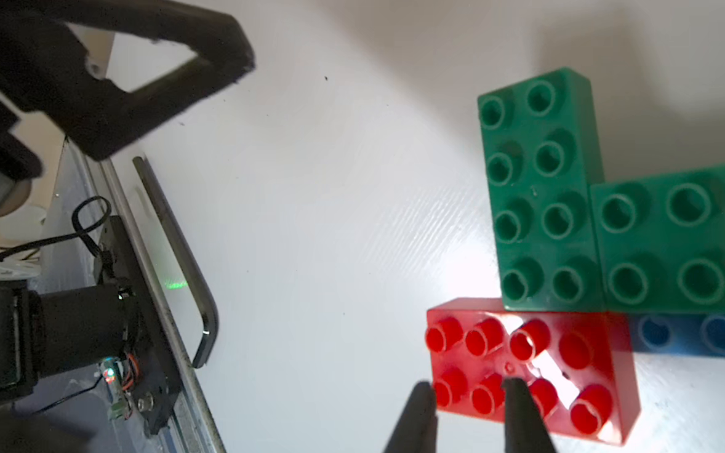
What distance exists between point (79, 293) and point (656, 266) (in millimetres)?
462

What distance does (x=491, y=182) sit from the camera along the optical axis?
11.2cm

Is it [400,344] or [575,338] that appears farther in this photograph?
[400,344]

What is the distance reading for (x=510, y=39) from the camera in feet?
0.47

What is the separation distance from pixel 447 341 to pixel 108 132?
126 millimetres

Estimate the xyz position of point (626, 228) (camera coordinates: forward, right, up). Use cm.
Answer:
(8.9, 6.3, -0.1)

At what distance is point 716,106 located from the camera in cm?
9.8

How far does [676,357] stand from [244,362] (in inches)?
9.96

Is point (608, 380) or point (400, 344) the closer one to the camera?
point (608, 380)

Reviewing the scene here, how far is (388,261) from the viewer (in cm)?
19.7

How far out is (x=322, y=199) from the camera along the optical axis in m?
0.23

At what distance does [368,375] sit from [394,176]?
0.09 meters

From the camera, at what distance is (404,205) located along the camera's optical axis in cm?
18.7

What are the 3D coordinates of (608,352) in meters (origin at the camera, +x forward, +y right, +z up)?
(0.097, 0.062, -0.030)

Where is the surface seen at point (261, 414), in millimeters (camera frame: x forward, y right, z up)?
(284, -56, -104)

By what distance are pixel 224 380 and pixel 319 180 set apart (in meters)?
0.17

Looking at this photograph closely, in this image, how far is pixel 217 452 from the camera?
0.34 meters

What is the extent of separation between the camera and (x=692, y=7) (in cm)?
9.9

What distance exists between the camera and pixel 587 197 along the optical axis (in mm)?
95

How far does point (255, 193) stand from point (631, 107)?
21.8 cm

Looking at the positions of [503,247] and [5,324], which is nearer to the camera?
[503,247]

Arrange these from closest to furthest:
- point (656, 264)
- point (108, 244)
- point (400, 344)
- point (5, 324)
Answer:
point (656, 264) < point (400, 344) < point (5, 324) < point (108, 244)

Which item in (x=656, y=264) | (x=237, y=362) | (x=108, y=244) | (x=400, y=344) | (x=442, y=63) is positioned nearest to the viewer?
(x=656, y=264)
